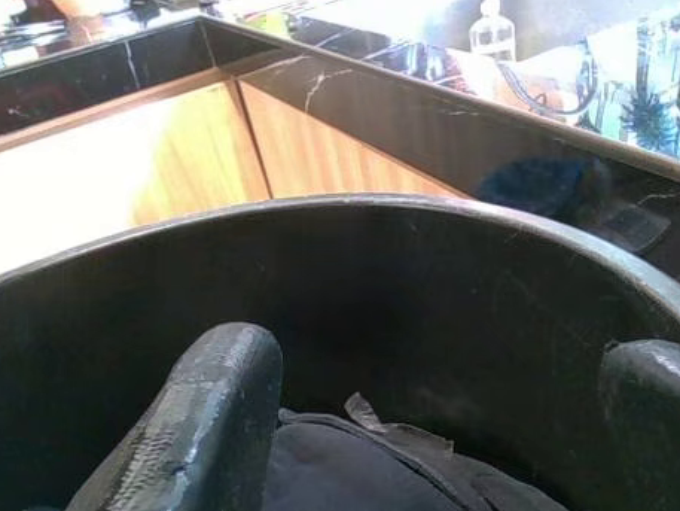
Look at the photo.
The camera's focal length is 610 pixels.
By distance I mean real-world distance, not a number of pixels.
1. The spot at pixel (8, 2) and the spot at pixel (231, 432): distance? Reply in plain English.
My estimate is 146.3 centimeters.
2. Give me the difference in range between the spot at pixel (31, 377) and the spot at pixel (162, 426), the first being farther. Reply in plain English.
The gap is 20.6 centimeters.
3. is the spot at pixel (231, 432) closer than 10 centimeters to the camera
Yes
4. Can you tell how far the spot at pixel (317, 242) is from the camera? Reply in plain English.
25.5 centimeters, roughly.
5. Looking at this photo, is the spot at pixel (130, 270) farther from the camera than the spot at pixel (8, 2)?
No
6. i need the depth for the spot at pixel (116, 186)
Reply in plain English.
About 106.2 centimeters.
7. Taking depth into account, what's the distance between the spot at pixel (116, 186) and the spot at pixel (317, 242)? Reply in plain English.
Around 89.2 centimeters, point to point.
